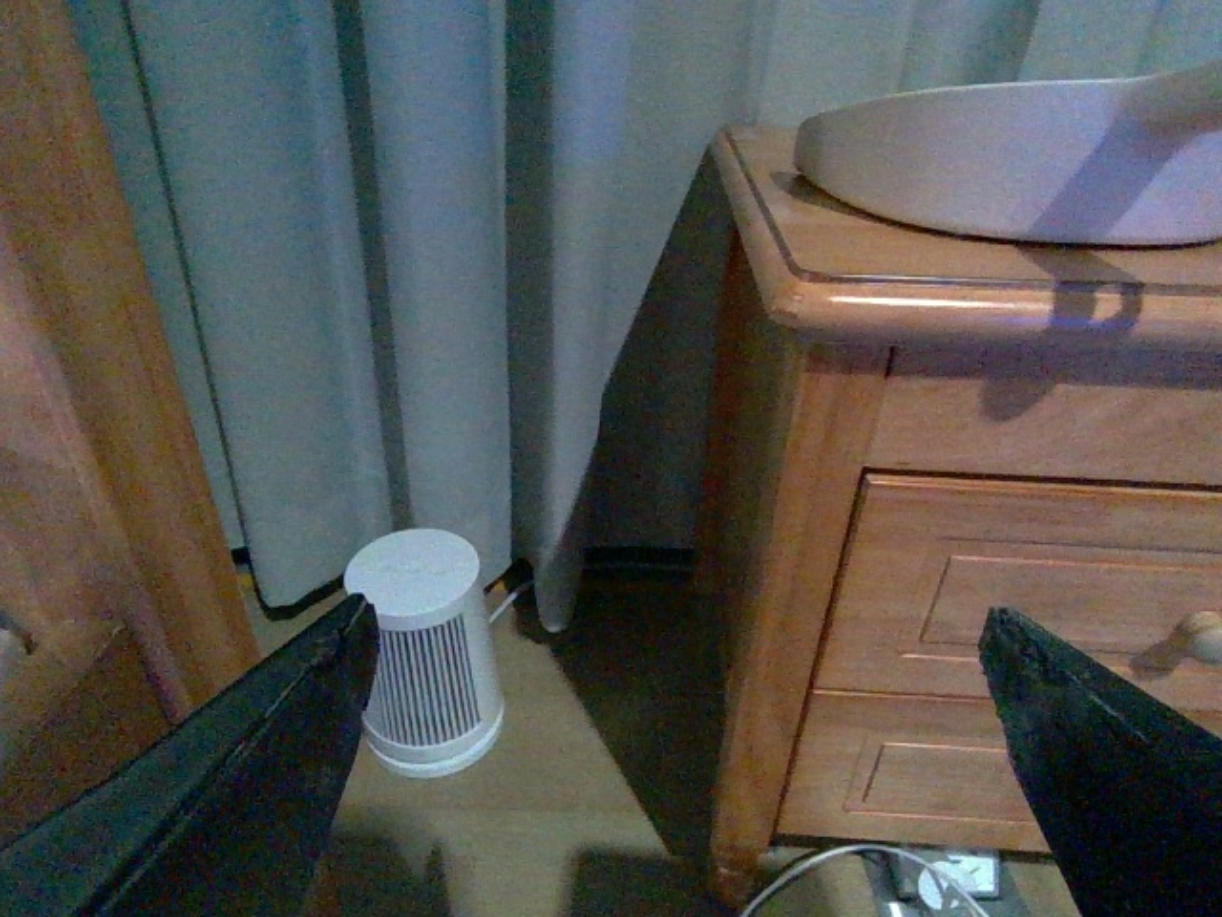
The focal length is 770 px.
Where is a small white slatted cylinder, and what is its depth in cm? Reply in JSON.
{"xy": [424, 652], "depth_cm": 64.2}
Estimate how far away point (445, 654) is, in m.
0.65
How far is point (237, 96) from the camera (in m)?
0.56
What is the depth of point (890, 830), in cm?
51.2
